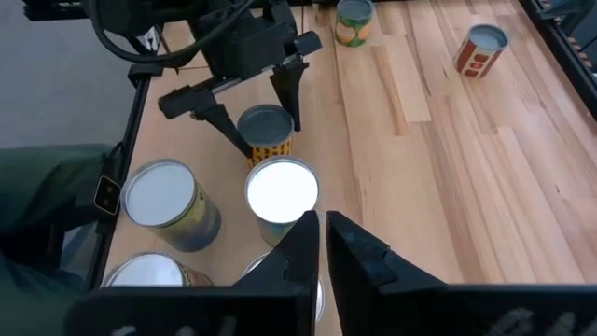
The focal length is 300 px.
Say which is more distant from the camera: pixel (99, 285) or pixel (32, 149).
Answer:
pixel (32, 149)
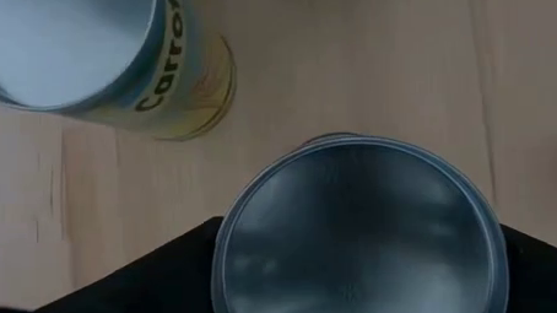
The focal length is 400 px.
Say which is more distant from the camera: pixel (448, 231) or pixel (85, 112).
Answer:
pixel (85, 112)
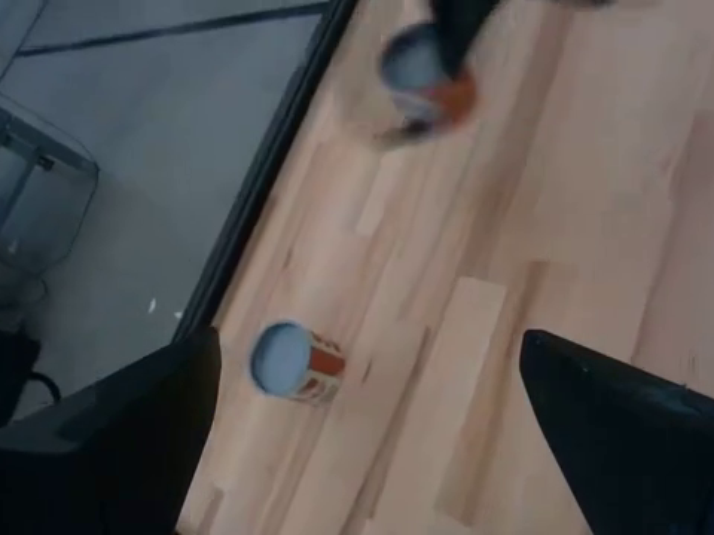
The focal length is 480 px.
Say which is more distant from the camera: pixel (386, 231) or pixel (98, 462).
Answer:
pixel (386, 231)
